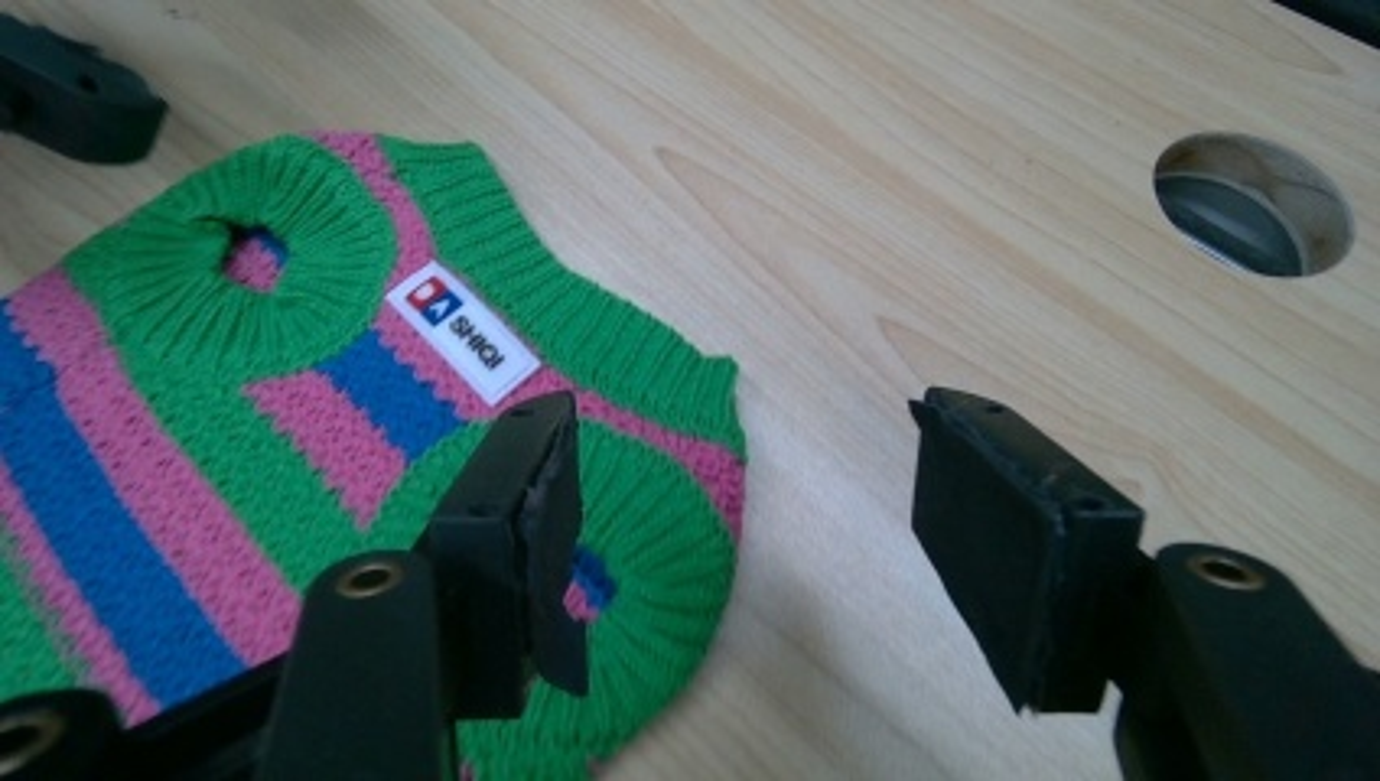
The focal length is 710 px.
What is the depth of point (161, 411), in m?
0.148
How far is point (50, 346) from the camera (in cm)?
15.4
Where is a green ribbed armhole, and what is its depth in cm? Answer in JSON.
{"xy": [607, 343], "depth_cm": 15.7}
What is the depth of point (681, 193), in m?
0.186
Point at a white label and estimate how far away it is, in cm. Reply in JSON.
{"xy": [457, 323], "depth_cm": 15.6}
